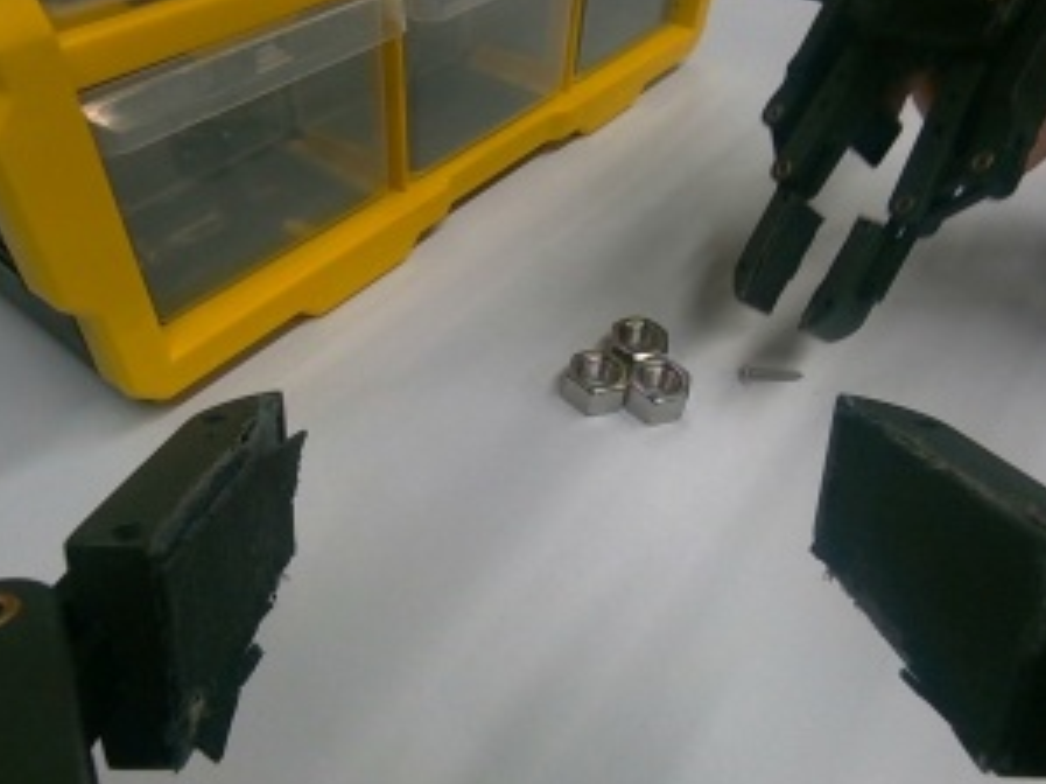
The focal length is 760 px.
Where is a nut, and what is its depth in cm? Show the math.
Location: (596, 379)
Edges: (569, 371), (625, 399)
Size in the image = sqrt((625 - 569)^2 + (399 - 371)^2) = 63 px
True size ≈ 2.2 cm
Distance from the camera = focal length * true size / size in the image = 760 * 2.2 / 63 = 26.5 cm
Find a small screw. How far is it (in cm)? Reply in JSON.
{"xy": [753, 372], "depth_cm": 28.1}
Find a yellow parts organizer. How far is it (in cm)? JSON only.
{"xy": [225, 131], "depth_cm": 23.4}
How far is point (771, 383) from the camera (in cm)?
28.0
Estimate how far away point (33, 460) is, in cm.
24.2
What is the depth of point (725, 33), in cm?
49.5
